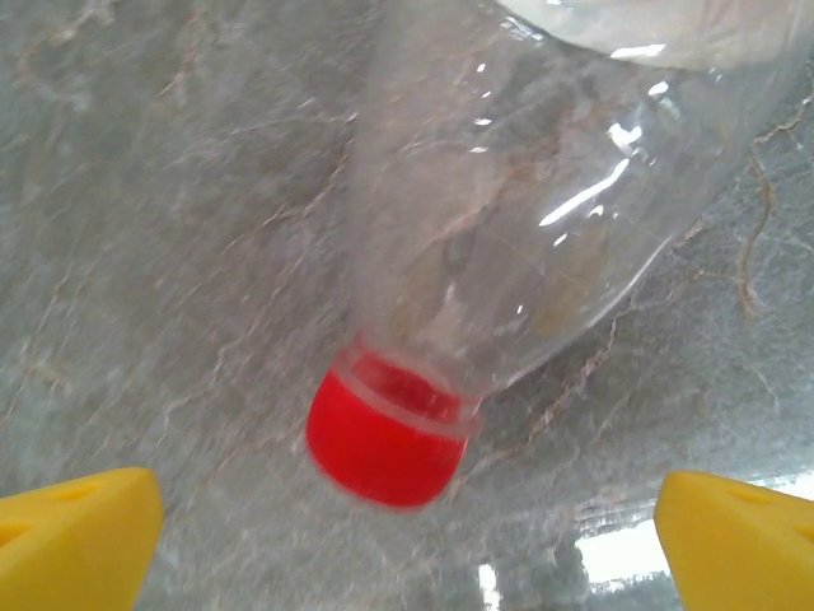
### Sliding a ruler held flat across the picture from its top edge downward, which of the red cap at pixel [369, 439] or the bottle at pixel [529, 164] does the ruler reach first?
the bottle

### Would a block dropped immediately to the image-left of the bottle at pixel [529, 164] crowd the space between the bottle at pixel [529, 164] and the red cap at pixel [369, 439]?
yes

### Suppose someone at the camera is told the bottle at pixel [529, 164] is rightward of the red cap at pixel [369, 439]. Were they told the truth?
yes

